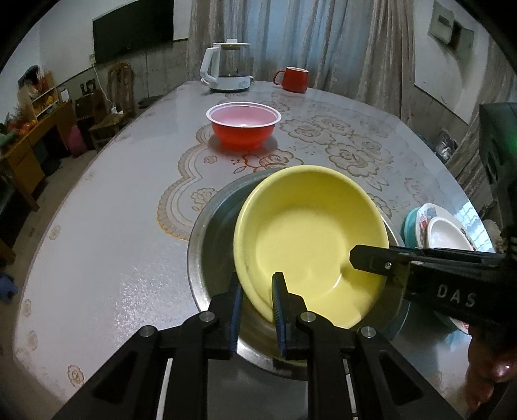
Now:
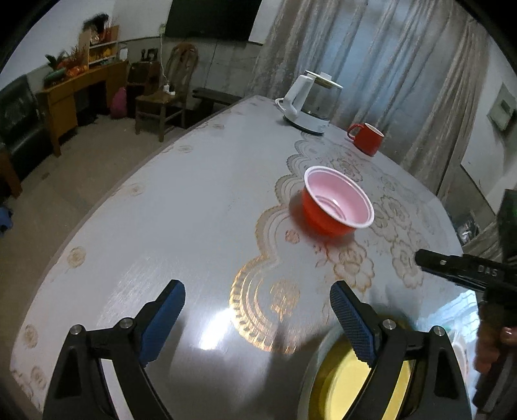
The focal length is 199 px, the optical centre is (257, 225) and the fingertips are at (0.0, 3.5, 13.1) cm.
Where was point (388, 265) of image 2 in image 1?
[323, 160]
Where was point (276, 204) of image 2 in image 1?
[196, 144]
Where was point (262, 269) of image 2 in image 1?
[183, 186]
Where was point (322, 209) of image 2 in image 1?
[226, 126]
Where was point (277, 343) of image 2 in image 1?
[196, 231]
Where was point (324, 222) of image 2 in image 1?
[230, 136]
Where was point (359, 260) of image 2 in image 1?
[283, 161]
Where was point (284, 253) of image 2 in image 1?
[203, 171]
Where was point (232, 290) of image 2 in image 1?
[157, 208]
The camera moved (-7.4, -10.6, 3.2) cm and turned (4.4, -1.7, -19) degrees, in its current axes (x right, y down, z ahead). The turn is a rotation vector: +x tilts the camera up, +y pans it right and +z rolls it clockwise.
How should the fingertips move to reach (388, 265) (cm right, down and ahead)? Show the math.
Match in image 1: (323, 160)
Lens distortion: too large to triangulate
Depth by eye: about 27.2 cm
Right of the camera: about 21.7 cm
Down from the camera: about 6.6 cm
From the fingertips = (right, down, depth) - fingertips = (21.7, 6.6, 27.2) - (0.0, 3.5, 13.1) = (21.7, 3.1, 14.1) cm
Would the fingertips close on that exact spot? no
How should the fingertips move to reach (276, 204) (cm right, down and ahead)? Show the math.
Match in image 1: (196, 144)
Lens distortion: too large to triangulate
Depth by eye: about 28.2 cm
Right of the camera = (x - centre x) * depth / focal length = (276 - 257) * 28.2 / 199 = 2.7 cm
Down from the camera = (y - centre y) * depth / focal length = (204 - 225) * 28.2 / 199 = -3.0 cm
From the fingertips = (right, down, depth) - fingertips = (2.7, -3.0, 28.2) - (0.0, 3.5, 13.1) = (2.7, -6.5, 15.1) cm
Would the fingertips close on that exact spot? no
